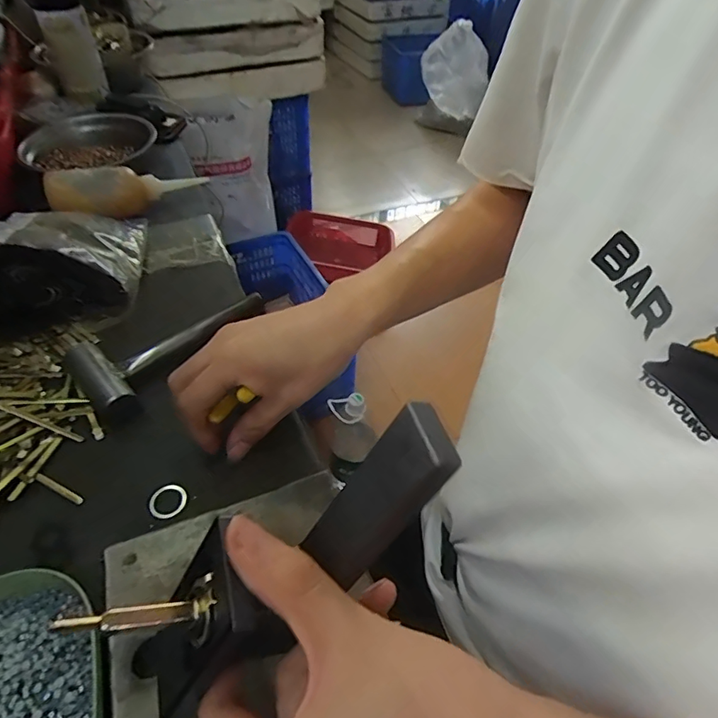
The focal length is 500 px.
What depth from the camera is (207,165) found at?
116.9 cm

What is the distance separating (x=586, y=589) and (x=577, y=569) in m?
0.011

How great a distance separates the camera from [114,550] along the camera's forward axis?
0.321m

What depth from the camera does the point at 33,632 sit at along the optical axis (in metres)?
0.300

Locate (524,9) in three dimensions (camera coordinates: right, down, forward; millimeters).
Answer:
(98, -207, 297)

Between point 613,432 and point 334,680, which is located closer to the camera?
point 334,680

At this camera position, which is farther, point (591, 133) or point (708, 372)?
point (591, 133)

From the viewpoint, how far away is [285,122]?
157.0 centimetres

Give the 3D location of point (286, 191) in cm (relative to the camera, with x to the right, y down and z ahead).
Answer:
(-24.6, -57.3, 171.6)

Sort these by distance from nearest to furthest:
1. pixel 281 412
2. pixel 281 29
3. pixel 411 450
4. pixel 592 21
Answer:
pixel 411 450 → pixel 592 21 → pixel 281 412 → pixel 281 29

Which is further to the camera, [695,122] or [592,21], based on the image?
[592,21]

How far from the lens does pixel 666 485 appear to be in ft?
0.717

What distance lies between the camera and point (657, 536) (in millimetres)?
224

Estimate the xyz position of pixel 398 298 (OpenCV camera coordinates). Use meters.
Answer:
(0.031, -0.047, 0.386)

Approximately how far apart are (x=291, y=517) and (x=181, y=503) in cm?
8.6

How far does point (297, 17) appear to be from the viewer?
1.440 meters

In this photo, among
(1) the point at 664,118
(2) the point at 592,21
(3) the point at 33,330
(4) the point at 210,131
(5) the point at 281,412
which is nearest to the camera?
(1) the point at 664,118

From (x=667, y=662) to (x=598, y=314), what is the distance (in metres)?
0.159

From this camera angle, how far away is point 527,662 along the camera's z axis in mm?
326

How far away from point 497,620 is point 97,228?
51.2cm

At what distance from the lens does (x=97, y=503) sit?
1.200ft

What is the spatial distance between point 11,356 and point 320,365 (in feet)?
0.961

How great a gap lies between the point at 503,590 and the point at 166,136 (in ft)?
2.373
